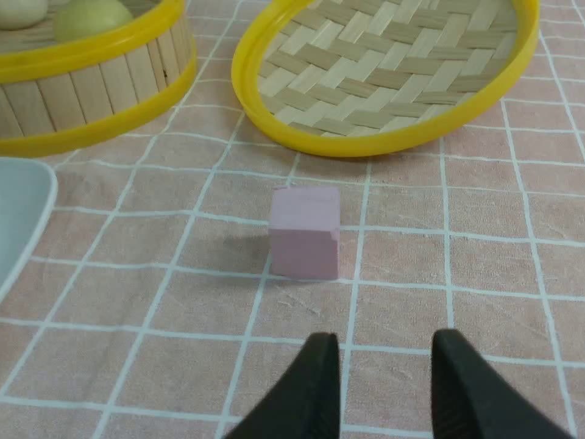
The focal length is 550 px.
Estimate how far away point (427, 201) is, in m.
0.331
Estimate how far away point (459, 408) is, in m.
0.090
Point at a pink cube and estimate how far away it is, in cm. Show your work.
Position in the image: (304, 205)
Edges: (303, 278), (305, 187)
Apparent span = sqrt((305 - 303)**2 + (278 - 187)**2) = 91 px
Actual span ~ 4.7 cm
Distance from the camera = focal length * actual span / apparent span = 550 * 4.7 / 91 = 28.4 cm
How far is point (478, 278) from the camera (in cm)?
28.7
